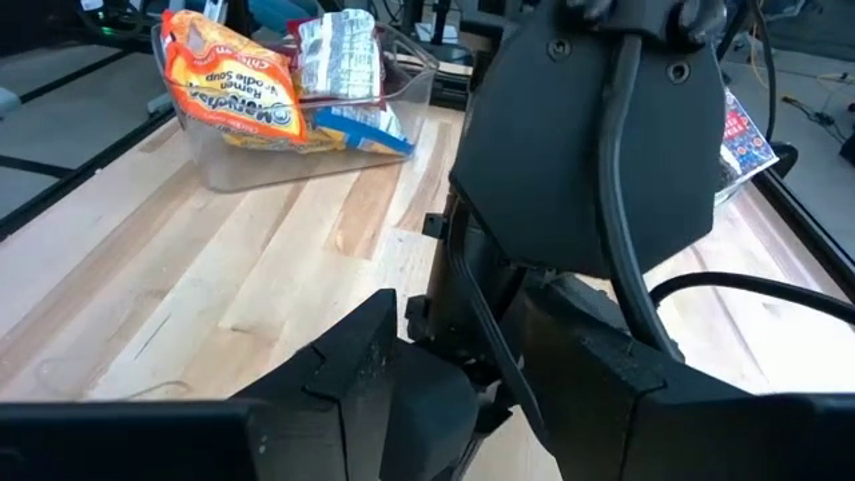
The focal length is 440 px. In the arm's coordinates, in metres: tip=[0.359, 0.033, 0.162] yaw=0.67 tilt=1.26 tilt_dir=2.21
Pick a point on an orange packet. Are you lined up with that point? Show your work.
Orange packet: pixel (227, 74)
Spot straight below the gripper: (443, 424)
Gap right in the image ≈ -0.184 m
Gap up in the image ≈ 0.315 m
Image right, in the arm's axes = (cos(yaw), sin(yaw)) = (cos(0.67), sin(0.67)) = (0.784, 0.621)
Image up, in the arm's axes = (-sin(yaw), cos(yaw)) = (-0.621, 0.784)
Move = gap right × image right + gap up × image up = -0.184 × (0.784, 0.621) + 0.315 × (-0.621, 0.784) = (-0.340, 0.133) m
Goal = tip + move = (0.359, 0.033) + (-0.340, 0.133) = (0.019, 0.166) m
Length of the move = √((-0.340)² + 0.133²) = 0.365 m
Lined up (within 0.02 m)? 0.365 ≥ 0.02, so no
